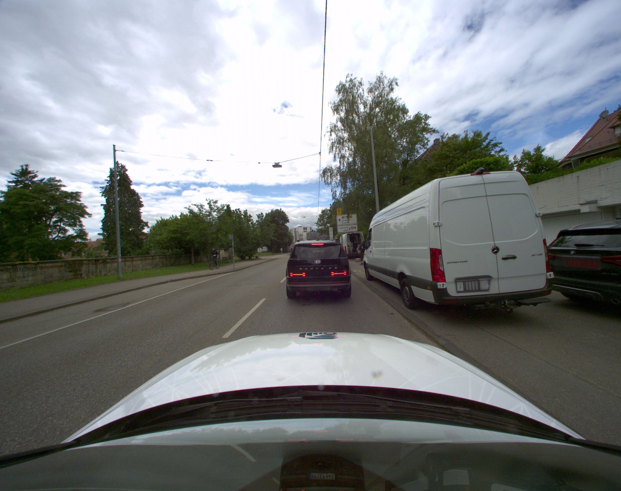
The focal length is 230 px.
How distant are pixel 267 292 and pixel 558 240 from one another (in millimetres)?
7392

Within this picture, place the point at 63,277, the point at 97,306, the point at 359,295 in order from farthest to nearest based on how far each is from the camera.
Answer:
the point at 63,277, the point at 97,306, the point at 359,295

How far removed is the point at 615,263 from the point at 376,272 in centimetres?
508

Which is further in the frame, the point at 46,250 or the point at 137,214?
the point at 137,214

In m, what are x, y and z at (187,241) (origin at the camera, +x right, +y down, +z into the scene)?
(-13.74, -0.33, 25.16)

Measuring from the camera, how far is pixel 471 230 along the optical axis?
3943 millimetres

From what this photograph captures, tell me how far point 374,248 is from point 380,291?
1464 mm

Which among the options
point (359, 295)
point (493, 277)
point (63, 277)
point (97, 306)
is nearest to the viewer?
point (493, 277)

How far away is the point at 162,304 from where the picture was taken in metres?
7.37

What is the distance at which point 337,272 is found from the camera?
6.20 metres

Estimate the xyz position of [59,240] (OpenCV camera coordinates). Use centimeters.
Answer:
(-4327, -55, 3939)

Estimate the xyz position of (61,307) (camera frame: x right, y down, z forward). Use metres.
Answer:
(-8.58, 2.12, 7.87)

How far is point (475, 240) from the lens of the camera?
3.91 meters

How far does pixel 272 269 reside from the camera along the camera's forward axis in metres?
16.4

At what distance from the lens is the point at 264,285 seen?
919cm

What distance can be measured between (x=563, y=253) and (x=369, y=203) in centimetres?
1620

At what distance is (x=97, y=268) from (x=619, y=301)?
23689mm

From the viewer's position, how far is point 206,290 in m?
9.35

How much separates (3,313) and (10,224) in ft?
155

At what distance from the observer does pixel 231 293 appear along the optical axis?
26.2ft

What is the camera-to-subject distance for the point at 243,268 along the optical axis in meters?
20.5

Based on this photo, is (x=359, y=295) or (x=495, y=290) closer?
(x=495, y=290)

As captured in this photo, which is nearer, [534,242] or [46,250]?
[534,242]
